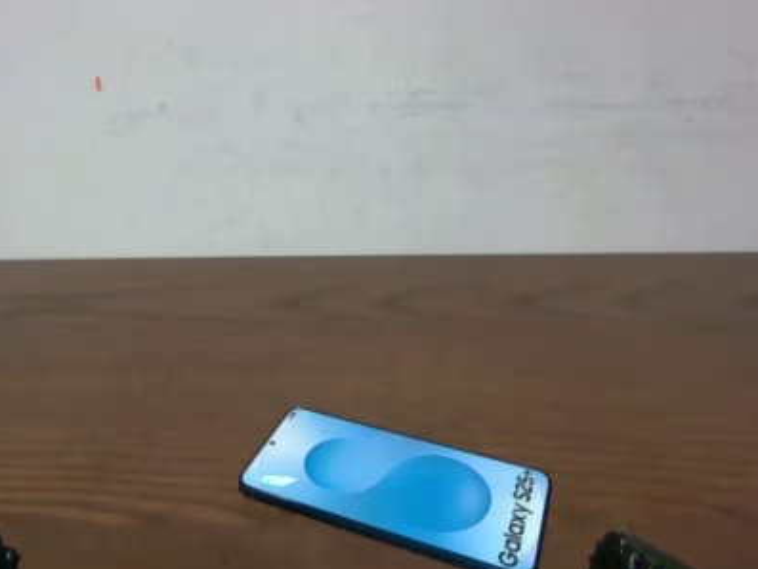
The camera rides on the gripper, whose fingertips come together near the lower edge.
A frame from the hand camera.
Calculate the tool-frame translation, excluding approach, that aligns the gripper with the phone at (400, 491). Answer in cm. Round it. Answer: Right by 5 centimetres; down by 14 centimetres
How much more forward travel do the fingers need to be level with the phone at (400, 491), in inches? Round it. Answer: 7 inches
